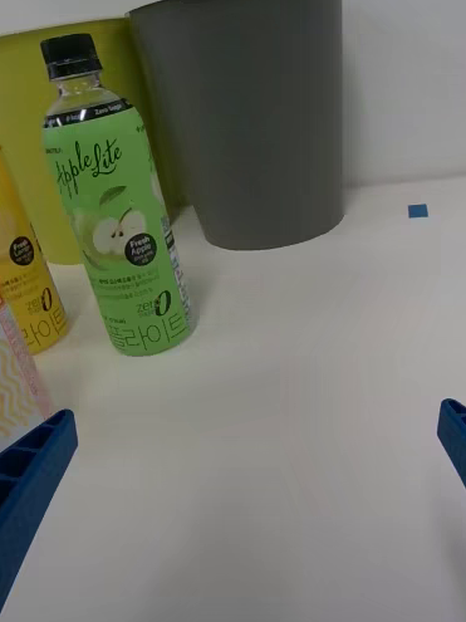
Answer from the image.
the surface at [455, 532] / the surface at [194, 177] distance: 38 cm
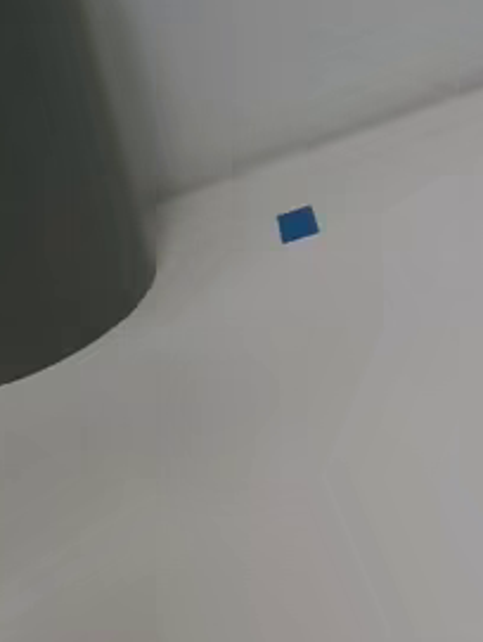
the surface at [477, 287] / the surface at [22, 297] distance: 20 cm
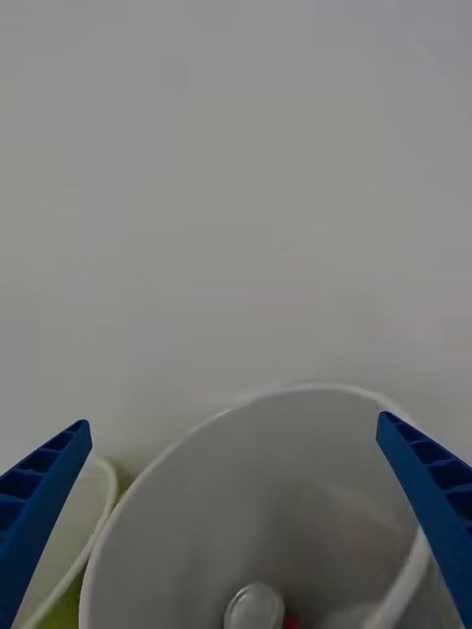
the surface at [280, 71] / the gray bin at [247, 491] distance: 32 cm
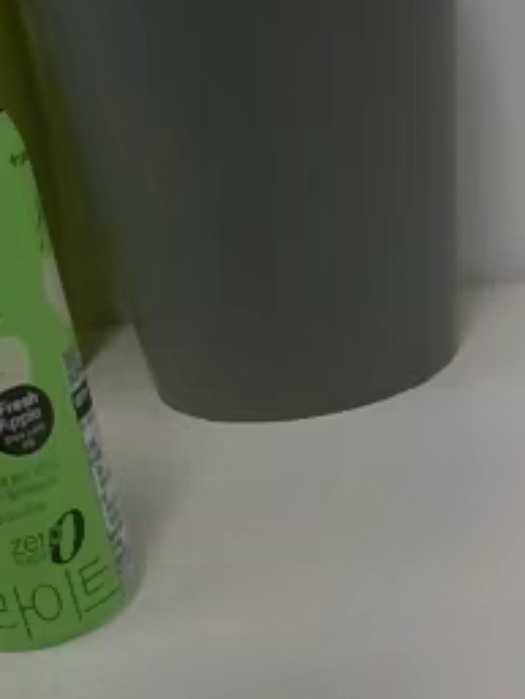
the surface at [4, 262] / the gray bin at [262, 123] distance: 16 cm
